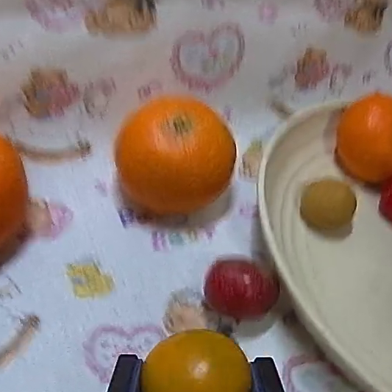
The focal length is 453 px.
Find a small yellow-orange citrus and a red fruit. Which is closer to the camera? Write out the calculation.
Small yellow-orange citrus: pixel (195, 382), depth ≈ 10.3 cm
Red fruit: pixel (241, 288), depth ≈ 15.0 cm
Comparison: 10.3 < 15.0
Answer: small yellow-orange citrus
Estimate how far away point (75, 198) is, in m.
0.191
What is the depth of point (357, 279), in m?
0.179
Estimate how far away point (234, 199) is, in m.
0.204
